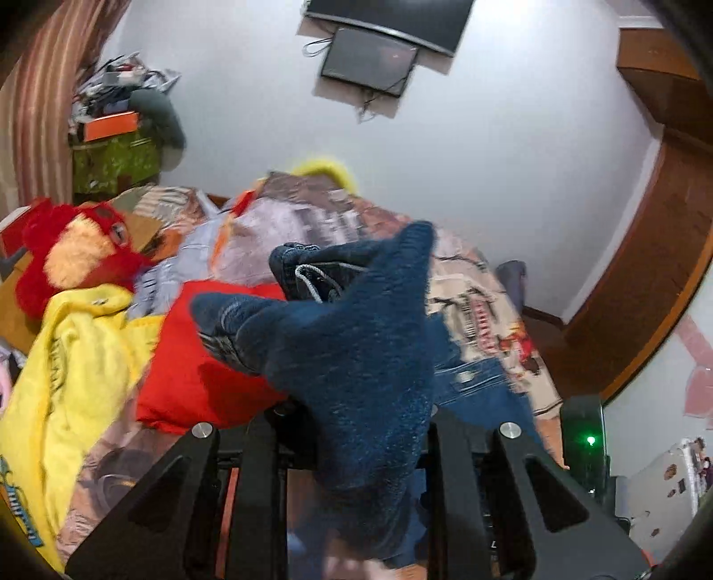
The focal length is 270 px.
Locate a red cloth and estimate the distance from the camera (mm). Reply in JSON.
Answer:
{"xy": [201, 370], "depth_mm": 258}

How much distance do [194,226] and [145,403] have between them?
2.225ft

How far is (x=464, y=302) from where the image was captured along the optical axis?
55.5 centimetres

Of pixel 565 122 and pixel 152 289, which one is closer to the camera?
pixel 152 289

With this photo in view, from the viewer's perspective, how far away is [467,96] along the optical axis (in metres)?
1.043

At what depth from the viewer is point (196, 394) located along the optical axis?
236 millimetres

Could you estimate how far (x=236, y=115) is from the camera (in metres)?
1.121

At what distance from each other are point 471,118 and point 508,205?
55.3cm

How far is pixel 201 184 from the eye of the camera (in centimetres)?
132.8

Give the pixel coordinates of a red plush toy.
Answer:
(71, 254)

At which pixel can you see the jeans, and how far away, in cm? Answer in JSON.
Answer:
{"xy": [352, 348], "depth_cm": 5.9}

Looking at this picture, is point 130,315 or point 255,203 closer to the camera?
point 130,315

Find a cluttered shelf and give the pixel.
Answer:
(116, 152)

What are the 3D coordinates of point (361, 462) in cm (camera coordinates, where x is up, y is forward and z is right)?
(-4.5, 6.0, 0.1)

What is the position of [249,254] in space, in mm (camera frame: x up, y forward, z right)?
(57, 451, -189)

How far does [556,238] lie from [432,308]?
61.28 inches

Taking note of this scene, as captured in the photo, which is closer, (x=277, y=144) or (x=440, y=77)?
(x=440, y=77)

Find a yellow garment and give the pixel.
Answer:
(76, 357)

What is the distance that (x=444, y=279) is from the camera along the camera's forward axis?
59.9 centimetres

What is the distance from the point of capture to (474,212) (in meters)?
1.416

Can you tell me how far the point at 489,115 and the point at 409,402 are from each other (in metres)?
1.530

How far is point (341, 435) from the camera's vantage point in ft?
0.198
